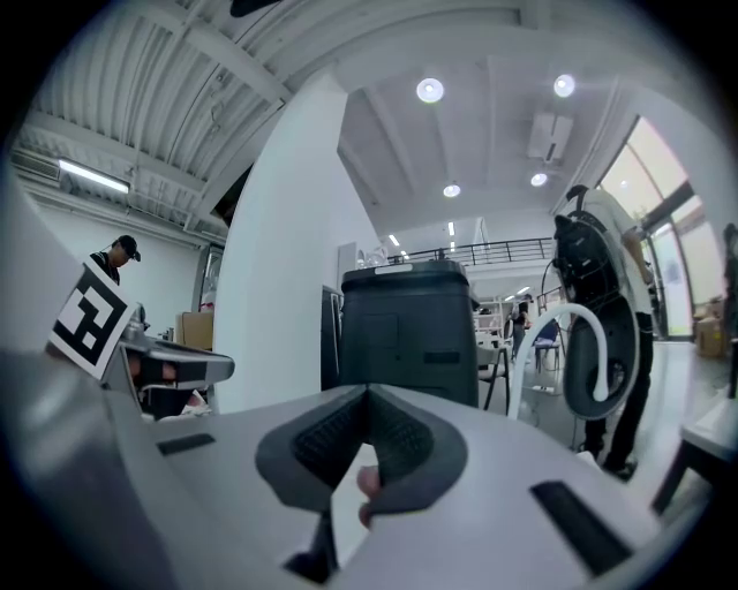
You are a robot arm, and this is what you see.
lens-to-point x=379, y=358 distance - 59.6 centimeters
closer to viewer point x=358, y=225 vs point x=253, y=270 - point x=253, y=270
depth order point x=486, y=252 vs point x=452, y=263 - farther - point x=486, y=252
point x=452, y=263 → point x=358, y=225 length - 238.8 centimeters
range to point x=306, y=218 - 49.6 centimeters
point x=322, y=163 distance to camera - 57.1 centimeters
